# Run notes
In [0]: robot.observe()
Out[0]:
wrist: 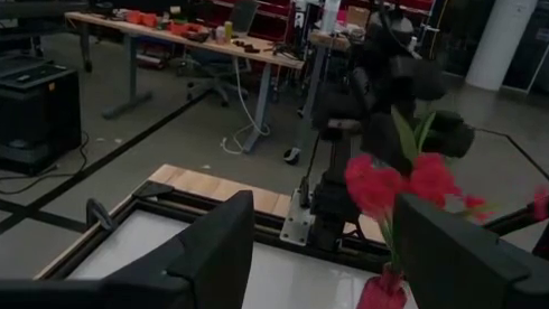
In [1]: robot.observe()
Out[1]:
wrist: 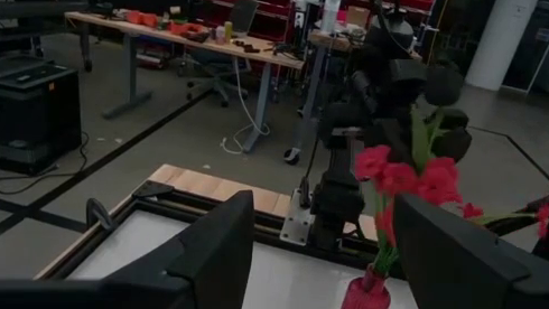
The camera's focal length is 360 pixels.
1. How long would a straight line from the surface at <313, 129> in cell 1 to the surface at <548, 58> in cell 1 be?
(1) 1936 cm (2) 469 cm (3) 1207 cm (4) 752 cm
(2)
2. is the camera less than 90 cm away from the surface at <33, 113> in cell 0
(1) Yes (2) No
(2)
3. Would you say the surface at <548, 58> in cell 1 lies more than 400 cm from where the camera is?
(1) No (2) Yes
(2)
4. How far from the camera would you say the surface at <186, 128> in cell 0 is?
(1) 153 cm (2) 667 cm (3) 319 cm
(3)
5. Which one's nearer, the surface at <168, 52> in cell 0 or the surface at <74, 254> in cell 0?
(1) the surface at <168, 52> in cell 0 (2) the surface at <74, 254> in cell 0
(2)
